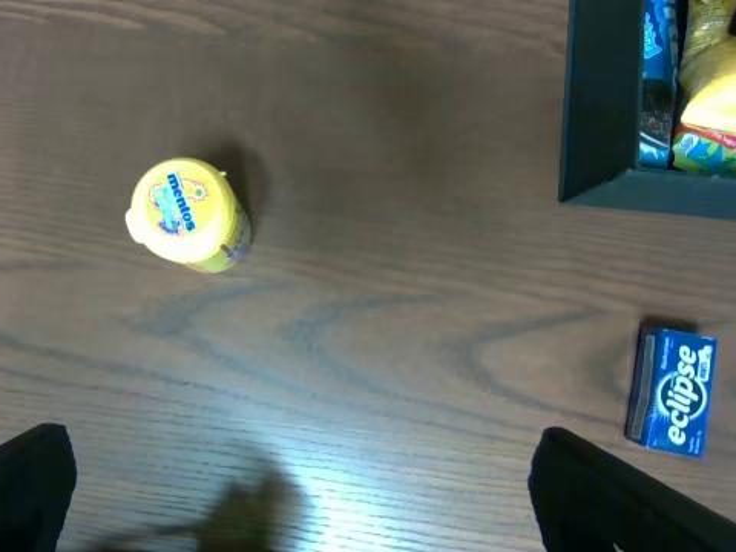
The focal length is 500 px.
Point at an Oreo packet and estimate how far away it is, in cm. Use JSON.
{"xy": [660, 48], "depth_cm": 30.7}
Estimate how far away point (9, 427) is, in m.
0.35
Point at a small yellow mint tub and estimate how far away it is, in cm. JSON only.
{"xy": [187, 216], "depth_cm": 26.1}
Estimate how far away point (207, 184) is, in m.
0.26
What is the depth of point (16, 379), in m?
0.35
